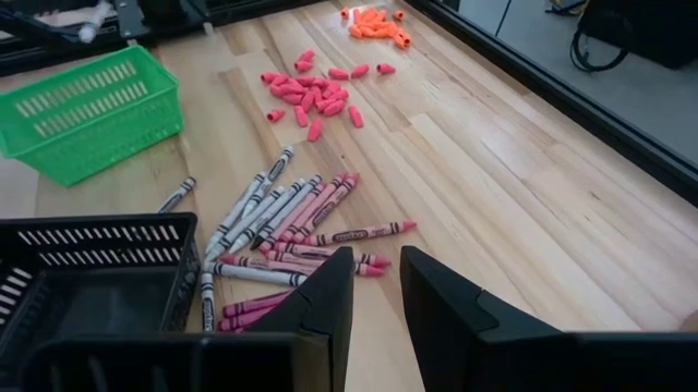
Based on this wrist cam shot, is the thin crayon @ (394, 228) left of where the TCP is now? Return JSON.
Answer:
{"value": false}
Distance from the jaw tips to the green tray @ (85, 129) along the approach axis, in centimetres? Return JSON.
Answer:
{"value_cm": 21.6}
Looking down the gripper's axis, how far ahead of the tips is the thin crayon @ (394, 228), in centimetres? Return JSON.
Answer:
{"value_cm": 16.9}
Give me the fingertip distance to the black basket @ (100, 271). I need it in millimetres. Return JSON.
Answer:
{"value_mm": 268}
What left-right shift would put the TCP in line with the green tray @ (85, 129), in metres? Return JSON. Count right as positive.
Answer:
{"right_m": -0.244}
